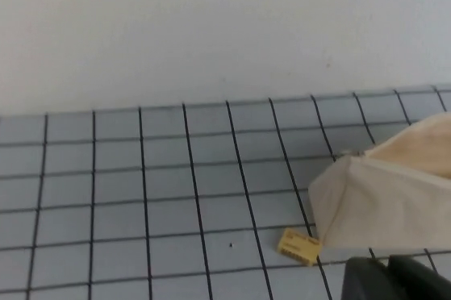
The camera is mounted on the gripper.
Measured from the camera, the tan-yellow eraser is 0.44 m away.
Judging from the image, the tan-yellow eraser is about 0.03 m long.
